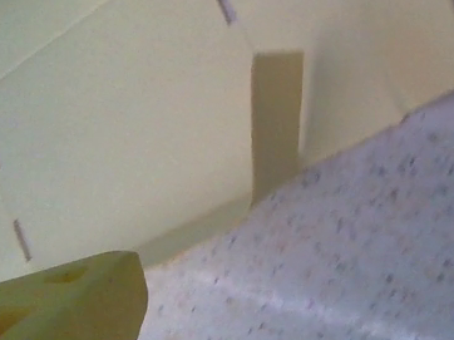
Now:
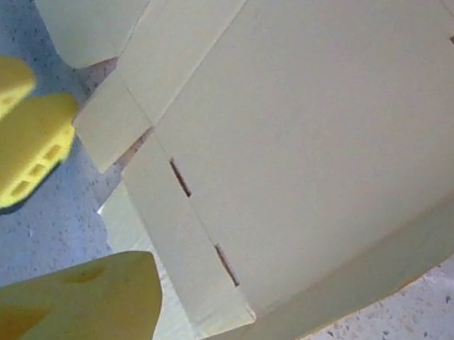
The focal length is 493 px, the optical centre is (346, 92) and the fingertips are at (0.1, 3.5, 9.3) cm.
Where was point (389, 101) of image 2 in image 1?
[197, 121]
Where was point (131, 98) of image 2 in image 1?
out of view
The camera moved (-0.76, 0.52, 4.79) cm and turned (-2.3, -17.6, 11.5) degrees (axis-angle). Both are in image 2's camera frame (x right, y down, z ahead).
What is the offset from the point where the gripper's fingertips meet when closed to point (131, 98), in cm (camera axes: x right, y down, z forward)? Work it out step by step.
Match in image 1: out of view, so can't triangulate
Depth by eye ≈ 24.4 cm
Right of the camera ≈ -10.8 cm
Down from the camera ≈ 0.3 cm
Offset = (right, down, depth) − fingertips = (-10.8, 0.3, 24.4) − (0.1, 3.5, 9.3) = (-10.9, -3.2, 15.1) cm
Between the fingers? no
